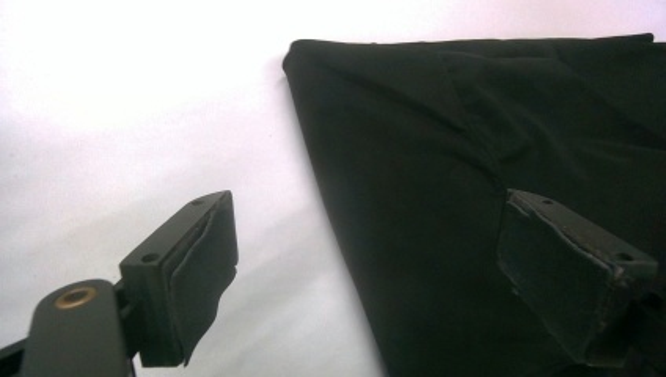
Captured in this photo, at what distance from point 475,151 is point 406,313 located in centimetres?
9.0

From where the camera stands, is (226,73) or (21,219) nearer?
(21,219)

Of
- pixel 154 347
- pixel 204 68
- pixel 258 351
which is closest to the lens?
pixel 154 347

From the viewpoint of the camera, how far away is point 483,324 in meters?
0.13

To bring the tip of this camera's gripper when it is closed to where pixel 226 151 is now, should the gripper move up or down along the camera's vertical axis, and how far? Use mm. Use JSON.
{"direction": "up", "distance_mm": 25}

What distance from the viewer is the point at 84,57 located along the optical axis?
0.17 metres

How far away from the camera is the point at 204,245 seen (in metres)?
0.08

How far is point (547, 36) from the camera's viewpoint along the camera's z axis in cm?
26.5

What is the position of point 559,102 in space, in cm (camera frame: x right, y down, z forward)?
(13.8, -5.2, 20.6)

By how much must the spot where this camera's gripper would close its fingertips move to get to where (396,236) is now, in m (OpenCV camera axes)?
(0.018, 0.013, 0.036)

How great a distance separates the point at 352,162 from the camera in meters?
0.17

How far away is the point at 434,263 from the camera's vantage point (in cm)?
14.1

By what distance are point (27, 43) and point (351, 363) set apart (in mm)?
213

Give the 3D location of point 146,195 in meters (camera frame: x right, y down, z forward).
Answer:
(-0.080, 0.003, 0.145)

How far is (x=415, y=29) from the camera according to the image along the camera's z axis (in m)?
0.23

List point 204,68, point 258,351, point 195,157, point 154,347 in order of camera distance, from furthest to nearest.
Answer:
1. point 204,68
2. point 195,157
3. point 258,351
4. point 154,347

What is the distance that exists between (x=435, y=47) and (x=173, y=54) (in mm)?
153

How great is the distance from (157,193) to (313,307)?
0.08 metres

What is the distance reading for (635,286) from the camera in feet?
0.20

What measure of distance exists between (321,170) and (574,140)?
0.494 ft

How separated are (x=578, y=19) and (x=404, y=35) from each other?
0.17 meters

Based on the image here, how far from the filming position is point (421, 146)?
0.17m

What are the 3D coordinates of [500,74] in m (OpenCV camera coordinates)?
(0.098, -0.067, 0.200)

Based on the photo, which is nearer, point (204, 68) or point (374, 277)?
point (374, 277)

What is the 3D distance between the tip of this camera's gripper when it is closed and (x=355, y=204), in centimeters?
4.2

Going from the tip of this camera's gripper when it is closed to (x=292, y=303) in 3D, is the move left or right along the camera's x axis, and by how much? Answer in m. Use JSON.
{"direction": "left", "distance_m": 0.026}
